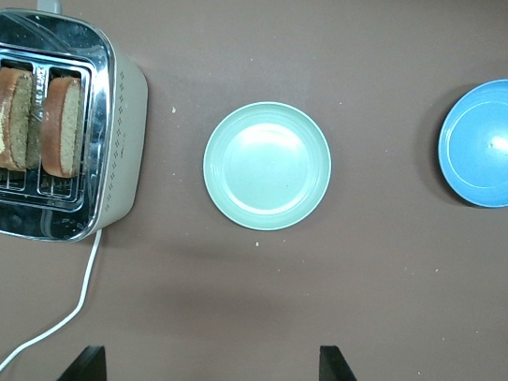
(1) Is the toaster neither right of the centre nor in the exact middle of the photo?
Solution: yes
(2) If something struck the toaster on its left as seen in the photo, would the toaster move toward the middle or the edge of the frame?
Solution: the middle
